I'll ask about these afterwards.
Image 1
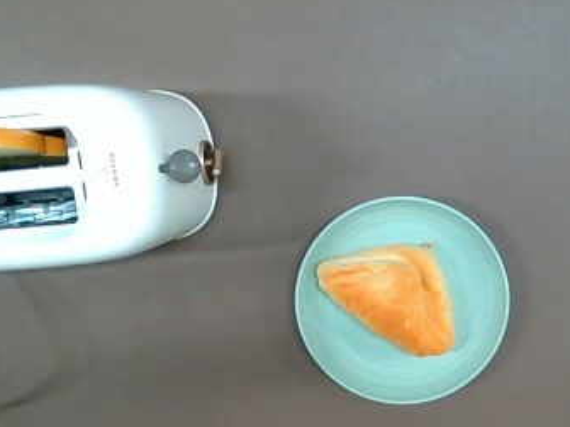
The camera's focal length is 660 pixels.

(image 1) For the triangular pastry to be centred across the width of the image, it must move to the left.
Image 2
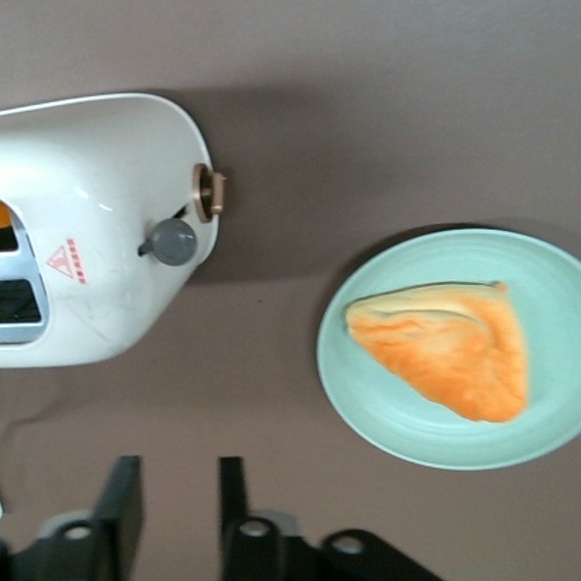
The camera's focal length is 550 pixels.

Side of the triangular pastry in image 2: right.
